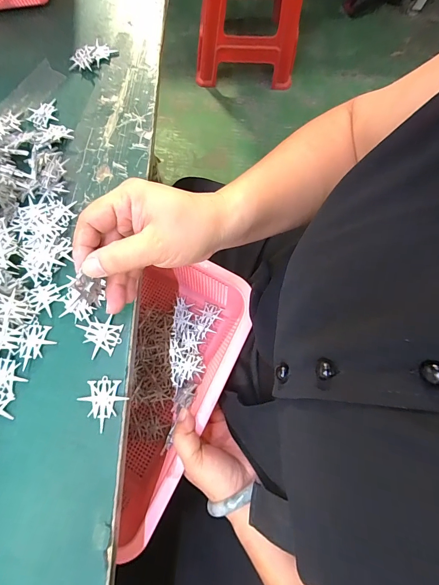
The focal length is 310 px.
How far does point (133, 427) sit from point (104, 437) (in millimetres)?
143

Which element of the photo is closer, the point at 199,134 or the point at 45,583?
the point at 45,583

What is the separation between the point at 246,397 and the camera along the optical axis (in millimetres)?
339

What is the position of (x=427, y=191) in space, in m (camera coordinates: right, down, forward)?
(0.107, -0.054, 0.168)

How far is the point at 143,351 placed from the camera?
413 mm

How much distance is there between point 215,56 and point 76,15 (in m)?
0.906

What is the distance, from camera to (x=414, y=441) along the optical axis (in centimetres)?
14.8

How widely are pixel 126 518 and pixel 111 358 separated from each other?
193 millimetres

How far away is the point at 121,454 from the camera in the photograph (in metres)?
0.273

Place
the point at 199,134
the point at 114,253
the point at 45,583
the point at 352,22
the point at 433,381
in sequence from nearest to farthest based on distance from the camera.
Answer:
1. the point at 433,381
2. the point at 114,253
3. the point at 45,583
4. the point at 199,134
5. the point at 352,22

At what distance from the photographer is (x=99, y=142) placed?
0.321 meters

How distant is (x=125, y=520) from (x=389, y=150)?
0.416 meters

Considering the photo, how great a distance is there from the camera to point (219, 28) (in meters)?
0.979

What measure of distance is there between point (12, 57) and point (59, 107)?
10.9 cm

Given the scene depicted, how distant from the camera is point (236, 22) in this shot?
1.289m

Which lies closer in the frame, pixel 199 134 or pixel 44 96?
pixel 44 96

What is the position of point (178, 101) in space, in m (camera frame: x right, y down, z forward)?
(-0.169, -0.772, 1.167)

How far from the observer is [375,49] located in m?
1.299

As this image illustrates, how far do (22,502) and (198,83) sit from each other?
4.574 feet

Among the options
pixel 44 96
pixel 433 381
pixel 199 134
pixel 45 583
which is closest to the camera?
pixel 433 381

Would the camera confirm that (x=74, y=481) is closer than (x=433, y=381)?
No

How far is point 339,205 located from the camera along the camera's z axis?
0.218 m

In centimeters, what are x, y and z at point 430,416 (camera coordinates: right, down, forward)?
(9.0, 5.2, 15.1)
